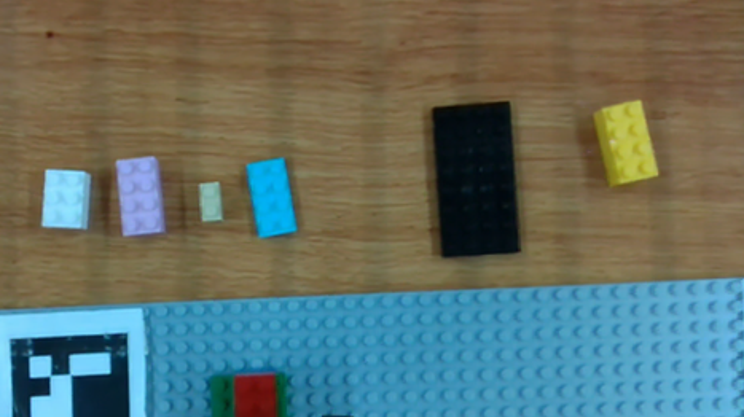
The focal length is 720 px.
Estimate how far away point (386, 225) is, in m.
0.31
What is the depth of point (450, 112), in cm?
30.6
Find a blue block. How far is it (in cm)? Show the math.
Pixel: (266, 172)
Edges: (265, 162), (277, 234)
Span in the image = √((277 − 265)² + (234 − 162)²) = 73 px
True span ≈ 3.1 cm
Distance = focal length × true span ÷ span in the image = 720 × 3.1 ÷ 73 = 30.6 cm
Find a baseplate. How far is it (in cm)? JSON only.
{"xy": [571, 384], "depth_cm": 30.1}
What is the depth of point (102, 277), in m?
0.31
